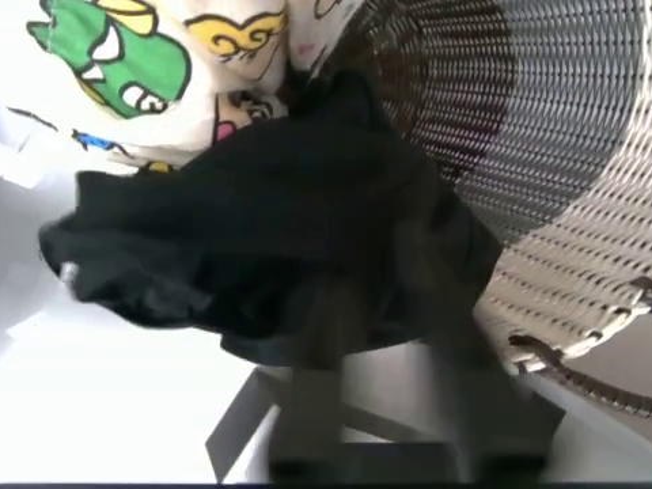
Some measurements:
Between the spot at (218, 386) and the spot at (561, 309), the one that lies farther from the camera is the spot at (218, 386).
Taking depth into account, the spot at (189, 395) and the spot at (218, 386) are 45 mm apart.
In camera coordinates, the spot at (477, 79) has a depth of 591 mm.
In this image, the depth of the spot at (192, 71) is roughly 131 mm.
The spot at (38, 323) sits 564 mm from the camera.
